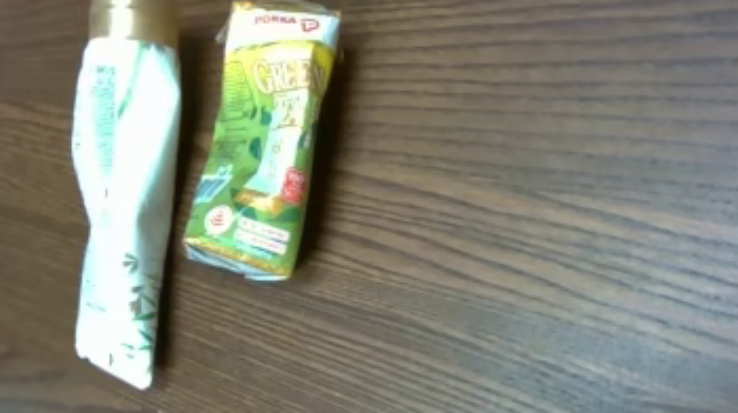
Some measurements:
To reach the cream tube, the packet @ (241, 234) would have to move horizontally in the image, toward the left.
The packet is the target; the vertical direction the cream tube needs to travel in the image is down.
